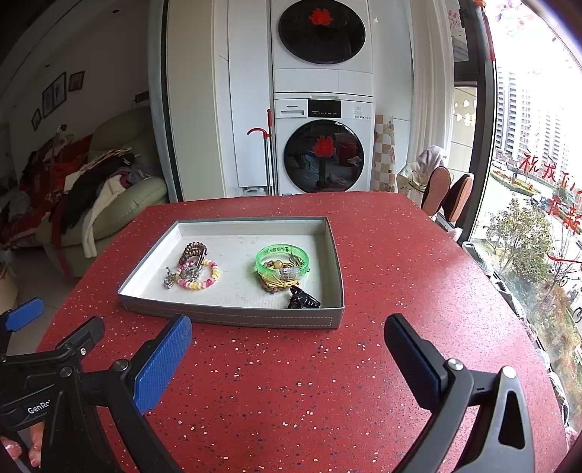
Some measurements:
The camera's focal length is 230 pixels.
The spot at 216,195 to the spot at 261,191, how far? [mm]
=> 389
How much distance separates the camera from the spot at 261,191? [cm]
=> 150.7
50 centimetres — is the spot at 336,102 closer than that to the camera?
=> nope
